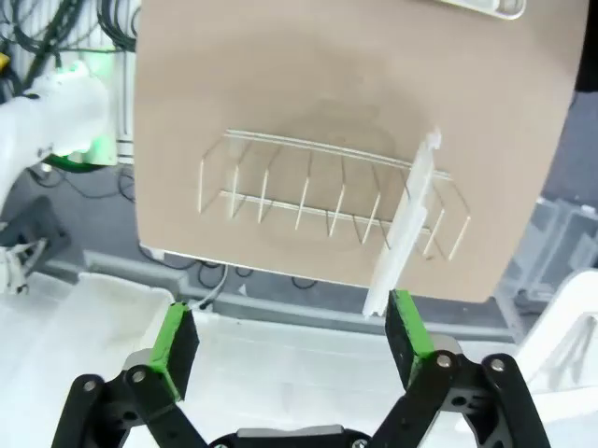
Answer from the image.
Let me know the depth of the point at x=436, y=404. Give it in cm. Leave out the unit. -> 8
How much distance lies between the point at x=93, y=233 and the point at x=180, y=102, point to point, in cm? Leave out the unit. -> 157
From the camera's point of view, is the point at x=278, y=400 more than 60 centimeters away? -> Yes
